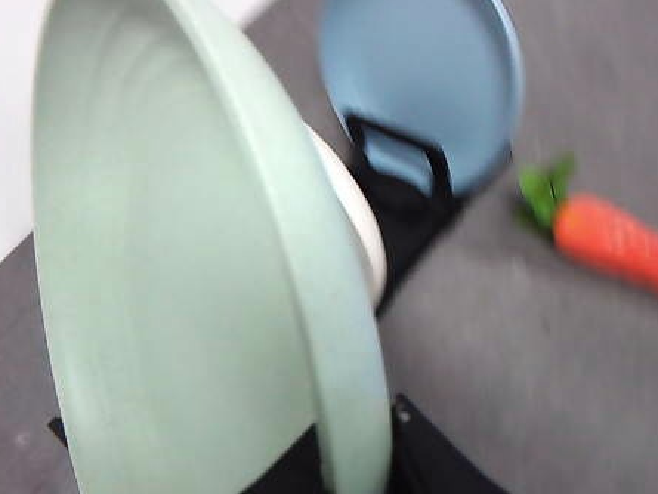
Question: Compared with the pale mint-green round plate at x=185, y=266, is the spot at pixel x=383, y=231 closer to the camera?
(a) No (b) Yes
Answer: (a)

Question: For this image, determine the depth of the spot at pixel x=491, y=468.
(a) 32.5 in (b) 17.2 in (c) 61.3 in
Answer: (b)

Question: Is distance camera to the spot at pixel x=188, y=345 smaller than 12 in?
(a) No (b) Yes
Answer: (b)

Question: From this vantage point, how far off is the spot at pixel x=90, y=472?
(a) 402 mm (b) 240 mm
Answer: (b)

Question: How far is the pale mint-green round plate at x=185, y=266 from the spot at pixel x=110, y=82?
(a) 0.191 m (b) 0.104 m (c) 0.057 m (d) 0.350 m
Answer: (c)

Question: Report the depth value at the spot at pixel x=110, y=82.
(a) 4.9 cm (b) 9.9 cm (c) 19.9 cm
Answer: (c)

